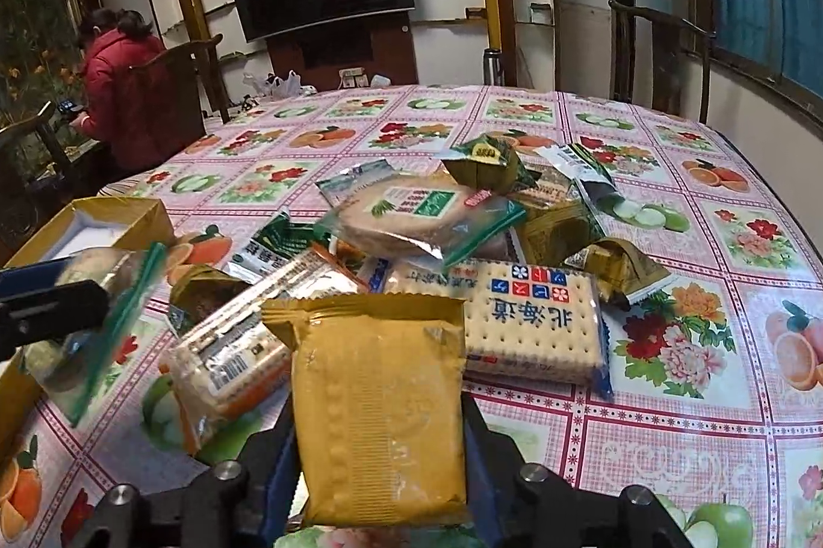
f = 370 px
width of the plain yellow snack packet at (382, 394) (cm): 4
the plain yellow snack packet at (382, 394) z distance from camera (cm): 9
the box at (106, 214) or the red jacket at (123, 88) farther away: red jacket
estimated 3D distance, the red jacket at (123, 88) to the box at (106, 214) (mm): 1103
